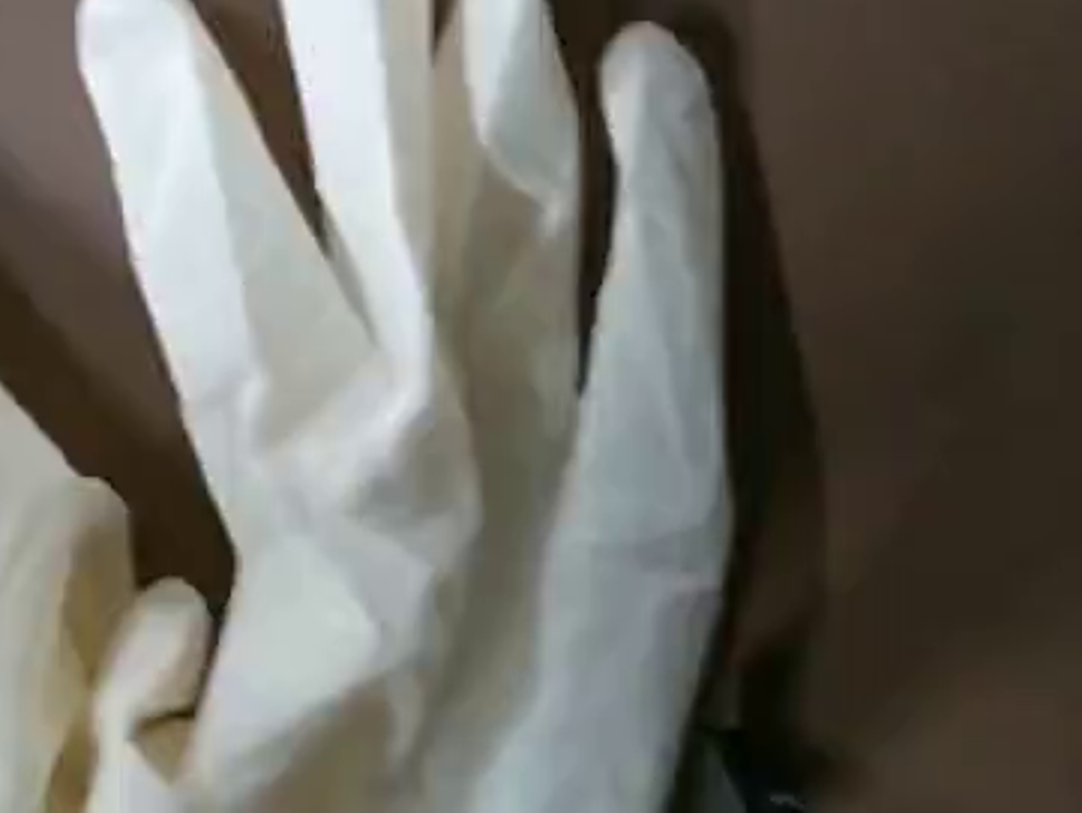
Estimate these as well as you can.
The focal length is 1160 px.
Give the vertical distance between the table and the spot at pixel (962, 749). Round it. It's 0 centimetres up.
